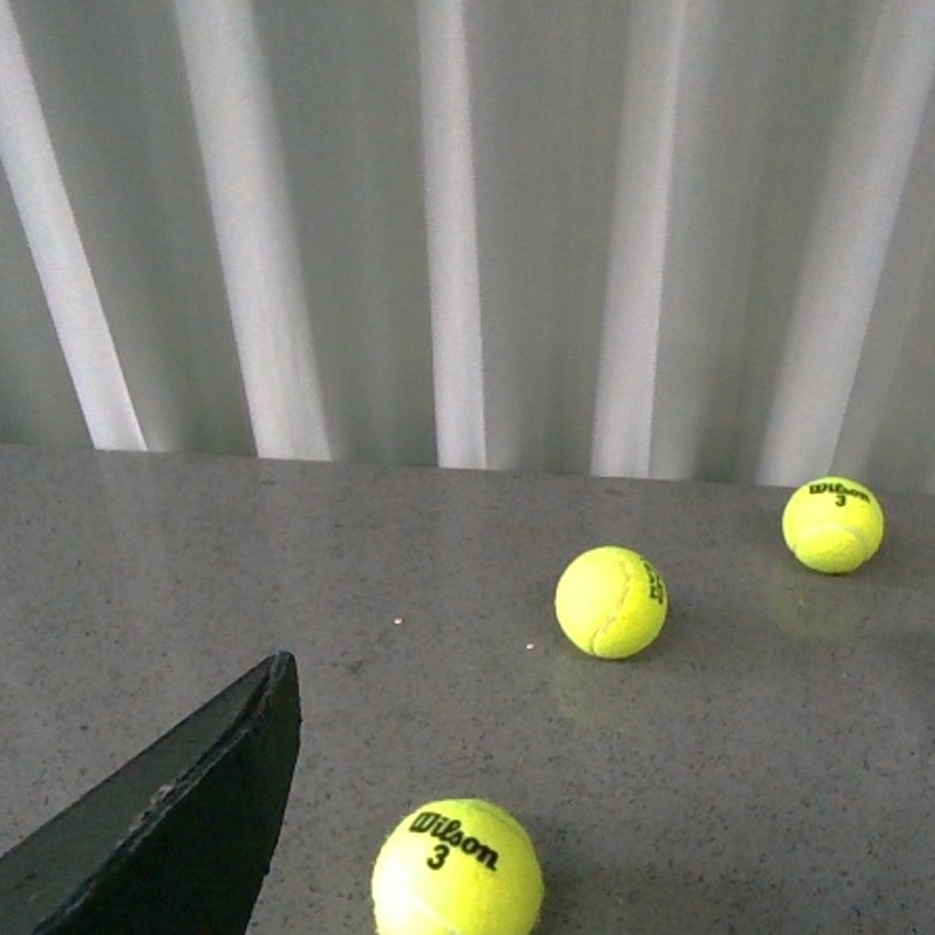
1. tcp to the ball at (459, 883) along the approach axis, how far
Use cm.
12.3 cm
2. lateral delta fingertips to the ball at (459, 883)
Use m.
0.046 m left
